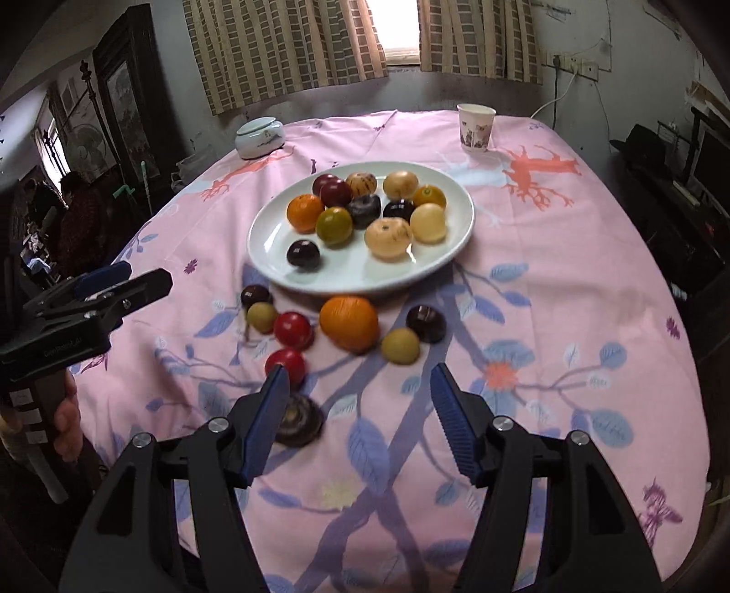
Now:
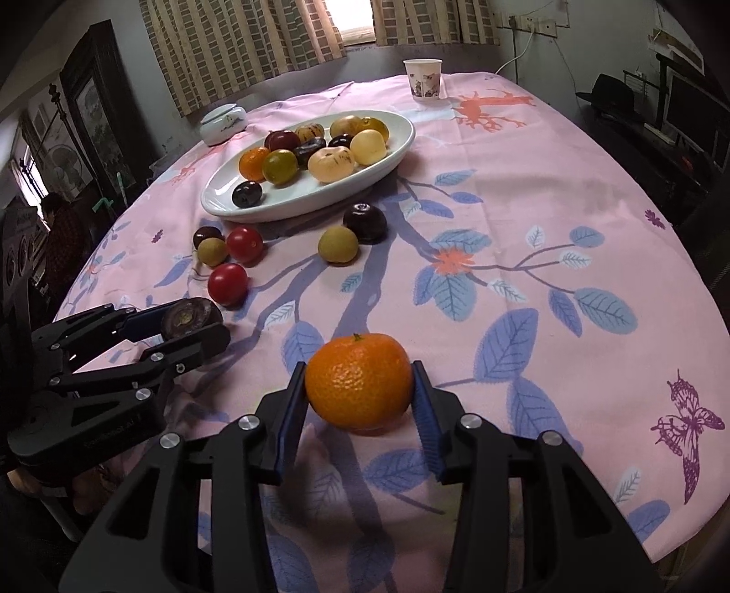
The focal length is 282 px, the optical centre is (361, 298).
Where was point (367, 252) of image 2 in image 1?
[425, 352]
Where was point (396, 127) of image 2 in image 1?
[456, 201]
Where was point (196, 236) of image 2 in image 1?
[245, 294]
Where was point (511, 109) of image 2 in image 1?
[559, 180]
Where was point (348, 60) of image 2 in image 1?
[389, 80]
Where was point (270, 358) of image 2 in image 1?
[335, 450]
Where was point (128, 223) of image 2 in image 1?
[156, 236]
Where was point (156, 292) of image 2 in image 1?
[197, 343]
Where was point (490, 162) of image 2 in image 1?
[541, 256]
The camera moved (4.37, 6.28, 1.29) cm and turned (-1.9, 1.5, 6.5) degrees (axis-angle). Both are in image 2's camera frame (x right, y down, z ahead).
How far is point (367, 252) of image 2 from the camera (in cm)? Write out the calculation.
Same point in image 1: (425, 352)
Lens distortion: small
With the camera's turn undone = (425, 352) rotated by (1.9, -1.5, -6.5) degrees = (422, 335)
Parallax in y = 335 - 252 = 83 px
Pixels from centre = 335 - 298 = 37 px
Depth = (focal length * move down - pixels from centre * move ahead) / parallax = (282 * 6.28 - 37 * 1.29) / 83 = (1770.96 - 47.73) / 83 = 1723.23 / 83 = 20.8 cm
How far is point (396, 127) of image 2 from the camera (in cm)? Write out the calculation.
Same point in image 1: (456, 201)
Lens distortion: too large to triangulate
Depth by eye ~ 28.7 cm
